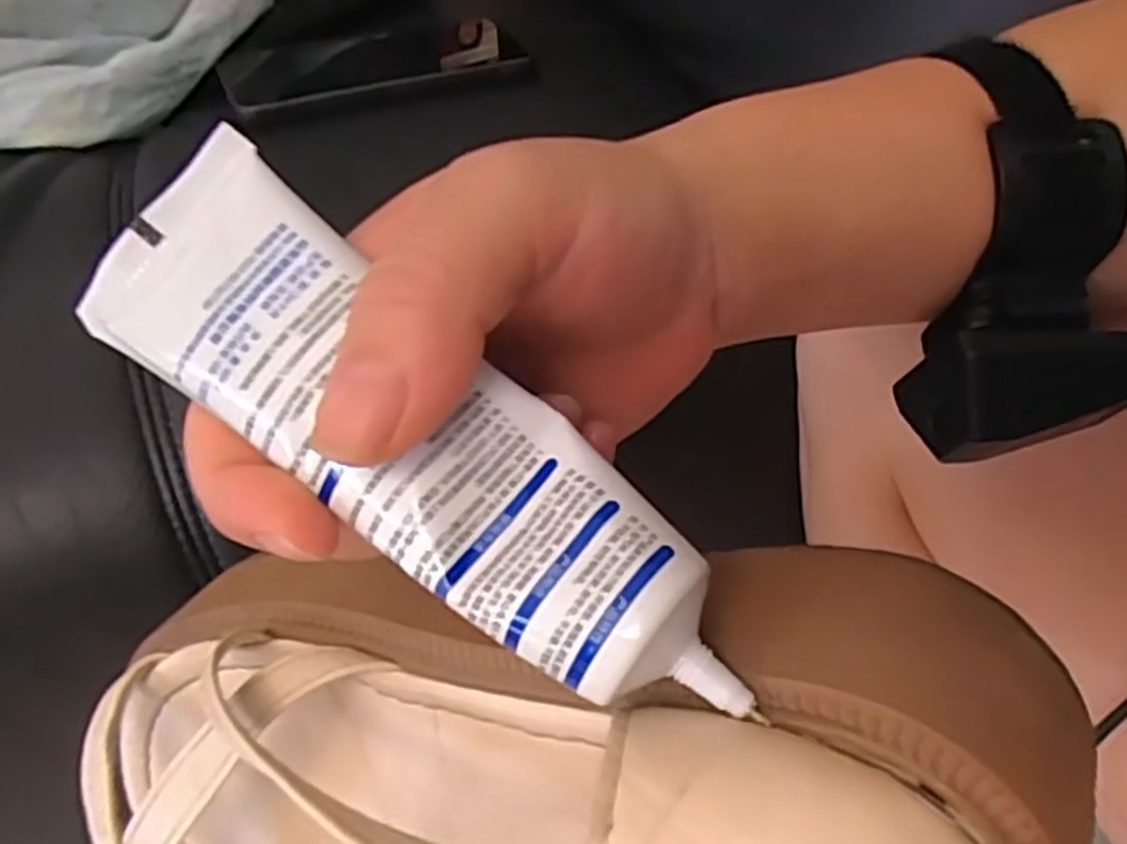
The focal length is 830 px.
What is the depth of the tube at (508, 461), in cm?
15.1
